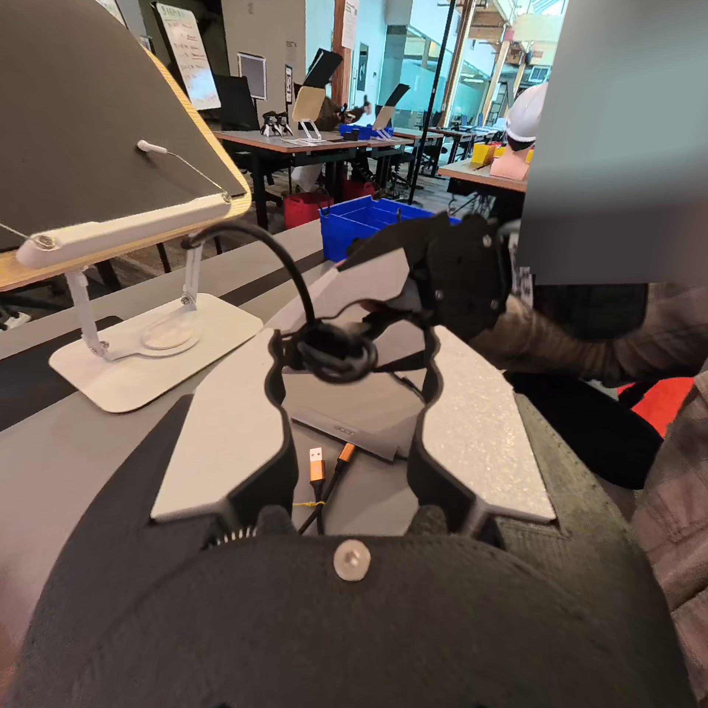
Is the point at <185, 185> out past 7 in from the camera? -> Yes.
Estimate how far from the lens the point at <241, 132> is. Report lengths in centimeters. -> 237.4 cm from the camera.
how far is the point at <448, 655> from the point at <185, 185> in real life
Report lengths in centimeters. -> Best guess: 43.7 cm.
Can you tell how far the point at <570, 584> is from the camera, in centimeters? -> About 4.9 cm from the camera.
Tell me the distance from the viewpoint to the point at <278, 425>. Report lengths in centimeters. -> About 7.8 cm from the camera.
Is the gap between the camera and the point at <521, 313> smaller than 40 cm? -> Yes.
